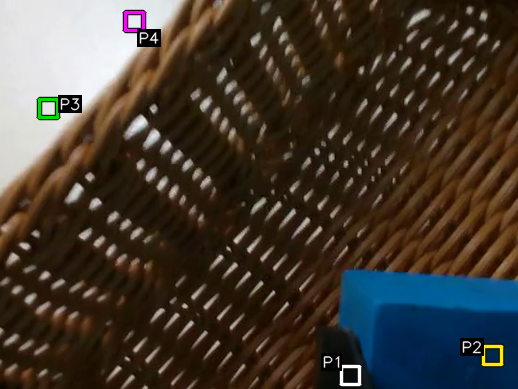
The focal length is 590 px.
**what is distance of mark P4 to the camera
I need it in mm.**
461 mm.

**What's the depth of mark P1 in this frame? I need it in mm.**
95 mm.

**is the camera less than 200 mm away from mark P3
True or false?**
False.

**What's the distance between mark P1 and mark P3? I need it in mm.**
389 mm.

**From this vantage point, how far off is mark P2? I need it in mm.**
98 mm.

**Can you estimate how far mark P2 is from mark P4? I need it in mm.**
419 mm.

